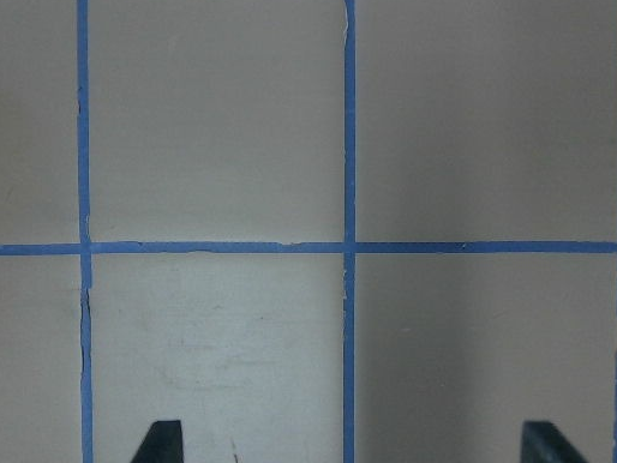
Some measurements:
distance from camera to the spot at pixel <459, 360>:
49.8 cm.
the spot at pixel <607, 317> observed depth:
49.3 cm.
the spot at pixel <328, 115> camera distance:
49.6 cm.
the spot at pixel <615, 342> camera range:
49.4 cm.
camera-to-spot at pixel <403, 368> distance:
50.0 cm.
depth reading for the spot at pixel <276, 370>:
50.4 cm.
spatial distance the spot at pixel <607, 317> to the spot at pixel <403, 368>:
18.5 cm.
